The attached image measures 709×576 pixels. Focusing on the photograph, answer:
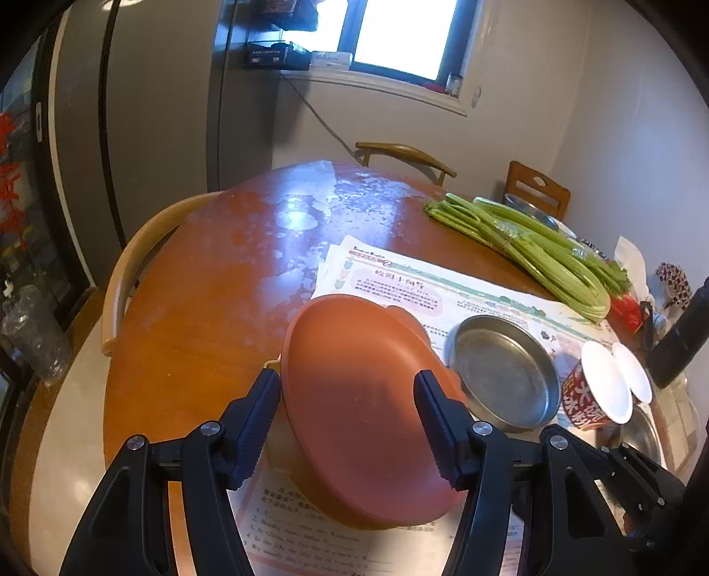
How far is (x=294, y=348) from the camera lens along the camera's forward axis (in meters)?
0.146

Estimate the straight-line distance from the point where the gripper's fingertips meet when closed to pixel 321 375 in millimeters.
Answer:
26

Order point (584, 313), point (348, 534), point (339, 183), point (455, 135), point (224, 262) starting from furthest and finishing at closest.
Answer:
1. point (455, 135)
2. point (339, 183)
3. point (584, 313)
4. point (224, 262)
5. point (348, 534)

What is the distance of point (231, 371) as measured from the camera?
7.77 inches

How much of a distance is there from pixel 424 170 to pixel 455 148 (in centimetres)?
21.2

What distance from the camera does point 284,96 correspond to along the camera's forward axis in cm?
101.2

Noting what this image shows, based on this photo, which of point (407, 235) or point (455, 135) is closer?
point (407, 235)

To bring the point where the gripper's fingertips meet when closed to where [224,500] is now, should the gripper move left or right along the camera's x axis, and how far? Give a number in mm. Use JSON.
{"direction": "left", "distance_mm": 31}

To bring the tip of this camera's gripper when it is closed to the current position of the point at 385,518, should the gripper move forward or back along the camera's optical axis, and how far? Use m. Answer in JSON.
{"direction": "back", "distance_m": 0.036}

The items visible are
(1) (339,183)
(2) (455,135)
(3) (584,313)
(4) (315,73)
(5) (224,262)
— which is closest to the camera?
(5) (224,262)

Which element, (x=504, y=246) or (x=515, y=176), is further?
(x=515, y=176)

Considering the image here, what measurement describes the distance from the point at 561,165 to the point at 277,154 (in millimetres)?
1579

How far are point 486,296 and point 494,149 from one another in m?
1.270

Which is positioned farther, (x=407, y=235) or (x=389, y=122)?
(x=389, y=122)

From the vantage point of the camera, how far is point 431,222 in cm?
47.8

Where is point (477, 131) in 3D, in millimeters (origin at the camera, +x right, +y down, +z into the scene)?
(649, -876, 1082)

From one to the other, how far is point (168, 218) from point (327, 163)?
41.6 cm

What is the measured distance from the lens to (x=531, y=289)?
0.388 metres

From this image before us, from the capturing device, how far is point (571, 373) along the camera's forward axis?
0.737ft

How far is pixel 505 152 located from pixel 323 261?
55.38 inches

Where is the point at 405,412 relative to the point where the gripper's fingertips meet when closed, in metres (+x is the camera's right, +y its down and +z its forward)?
(0.036, 0.035, 0.033)

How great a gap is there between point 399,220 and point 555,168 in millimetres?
1424

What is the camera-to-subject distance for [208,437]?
6.8cm

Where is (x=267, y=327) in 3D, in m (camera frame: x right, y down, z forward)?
(-0.074, 0.022, 0.237)

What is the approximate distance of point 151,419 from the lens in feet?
0.491

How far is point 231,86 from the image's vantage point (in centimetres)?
58.8

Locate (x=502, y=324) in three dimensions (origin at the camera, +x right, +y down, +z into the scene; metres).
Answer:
(0.176, 0.025, 0.280)
